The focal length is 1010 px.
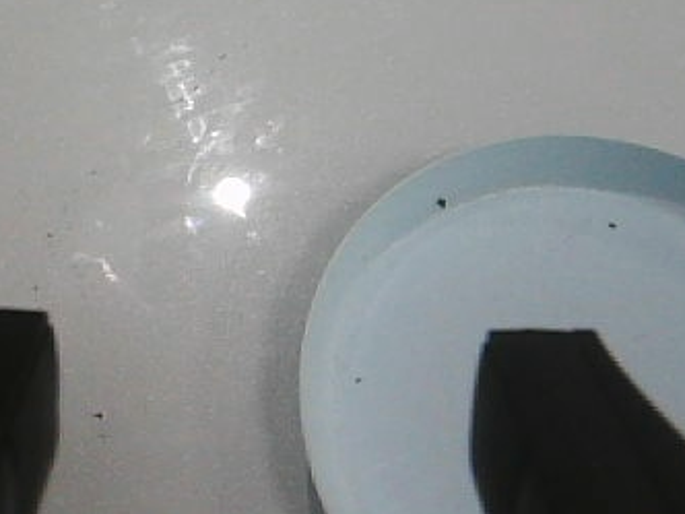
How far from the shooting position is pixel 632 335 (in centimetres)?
35.3

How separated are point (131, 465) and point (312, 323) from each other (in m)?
0.073

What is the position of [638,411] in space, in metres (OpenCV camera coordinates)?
(0.028, 0.015, 0.101)

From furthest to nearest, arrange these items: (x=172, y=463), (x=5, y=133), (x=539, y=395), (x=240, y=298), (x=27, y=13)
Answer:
(x=27, y=13) > (x=5, y=133) > (x=240, y=298) > (x=172, y=463) > (x=539, y=395)

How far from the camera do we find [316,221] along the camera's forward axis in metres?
0.367

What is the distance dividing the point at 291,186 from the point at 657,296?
13.3 centimetres

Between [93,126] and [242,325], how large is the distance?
10.0cm

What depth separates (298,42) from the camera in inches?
15.84

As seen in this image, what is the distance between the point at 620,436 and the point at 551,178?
0.946 ft

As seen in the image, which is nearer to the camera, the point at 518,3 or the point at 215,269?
the point at 215,269

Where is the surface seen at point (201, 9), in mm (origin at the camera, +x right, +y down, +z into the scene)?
(-58, -102, 408)

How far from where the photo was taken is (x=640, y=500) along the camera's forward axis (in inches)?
3.50

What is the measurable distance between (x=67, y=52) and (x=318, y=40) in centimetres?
10.2

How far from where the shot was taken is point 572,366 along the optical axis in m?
0.108

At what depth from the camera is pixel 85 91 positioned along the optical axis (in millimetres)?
388

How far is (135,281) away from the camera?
1.160ft

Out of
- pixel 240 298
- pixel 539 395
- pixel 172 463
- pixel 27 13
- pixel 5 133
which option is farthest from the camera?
pixel 27 13

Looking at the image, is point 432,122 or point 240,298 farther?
point 432,122

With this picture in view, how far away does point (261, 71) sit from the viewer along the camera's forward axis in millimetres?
395

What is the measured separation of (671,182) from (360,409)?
138mm

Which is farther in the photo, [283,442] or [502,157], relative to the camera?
[502,157]

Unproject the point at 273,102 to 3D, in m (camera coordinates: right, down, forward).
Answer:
(-0.027, -0.060, 0.389)

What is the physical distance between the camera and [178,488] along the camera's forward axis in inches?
12.74
